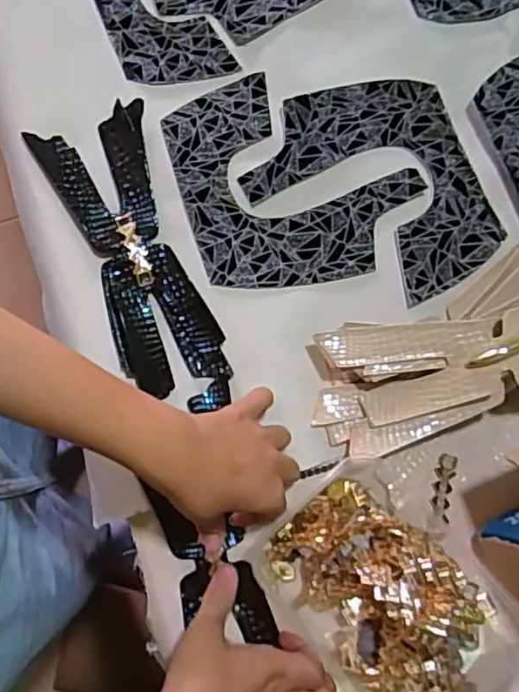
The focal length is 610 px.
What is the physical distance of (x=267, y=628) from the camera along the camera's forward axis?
1.458ft

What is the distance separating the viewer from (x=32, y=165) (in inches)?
18.26

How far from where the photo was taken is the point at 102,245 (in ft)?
1.51

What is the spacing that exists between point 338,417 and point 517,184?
244 millimetres

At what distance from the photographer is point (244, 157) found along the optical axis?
494 millimetres

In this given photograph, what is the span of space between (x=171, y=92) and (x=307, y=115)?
0.12m

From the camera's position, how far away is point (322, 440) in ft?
1.56

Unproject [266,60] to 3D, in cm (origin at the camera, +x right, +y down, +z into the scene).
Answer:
(0.5, -24.5, 50.7)

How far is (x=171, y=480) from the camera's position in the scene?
357mm

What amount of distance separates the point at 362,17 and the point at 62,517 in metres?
0.56

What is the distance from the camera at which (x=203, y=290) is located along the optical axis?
18.69 inches

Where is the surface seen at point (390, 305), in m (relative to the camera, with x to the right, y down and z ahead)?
(0.099, -0.034, 0.495)

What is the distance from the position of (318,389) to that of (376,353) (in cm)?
5.2

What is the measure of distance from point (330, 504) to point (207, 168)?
275 millimetres

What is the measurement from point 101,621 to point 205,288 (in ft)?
2.50

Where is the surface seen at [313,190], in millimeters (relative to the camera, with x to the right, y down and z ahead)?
(42, -129, 499)

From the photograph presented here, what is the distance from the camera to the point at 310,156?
0.50 metres

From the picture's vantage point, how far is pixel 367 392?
48.1 cm
